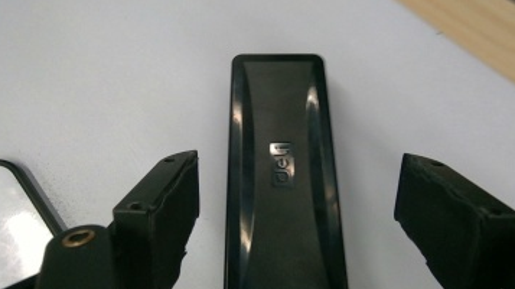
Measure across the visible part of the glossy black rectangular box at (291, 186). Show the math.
Actual span ≈ 4.7 cm
Opposite edges: (228, 186), (336, 186)
Span in pixels = 336 − 228 = 108 px
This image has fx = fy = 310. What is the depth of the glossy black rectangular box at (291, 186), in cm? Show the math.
Distance = focal length × actual span ÷ span in pixels = 310 × 4.7 ÷ 108 = 13.5 cm
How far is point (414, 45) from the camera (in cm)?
20.6
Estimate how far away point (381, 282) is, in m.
0.15
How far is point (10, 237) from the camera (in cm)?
15.0
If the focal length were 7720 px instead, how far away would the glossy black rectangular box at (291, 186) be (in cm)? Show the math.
Distance = focal length × actual span ÷ span in pixels = 7720 × 4.7 ÷ 108 = 336.0 cm
